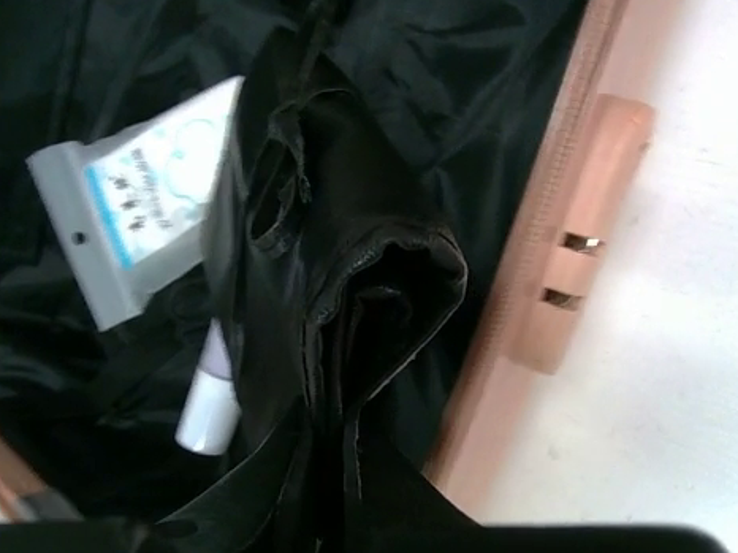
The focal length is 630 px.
The white tube on the left side of the tool? Reply YES or NO.
Answer:
YES
Can you see if the white packet is left of the fingertips? Reply YES or NO.
Answer:
YES
Still short of the white tube after the jaws advance 20 cm straight ahead? Reply YES or NO.
Answer:
NO
Approach-axis distance from fingertips to the white packet, please. (Unit: centimeters)
Answer:
18.8 cm
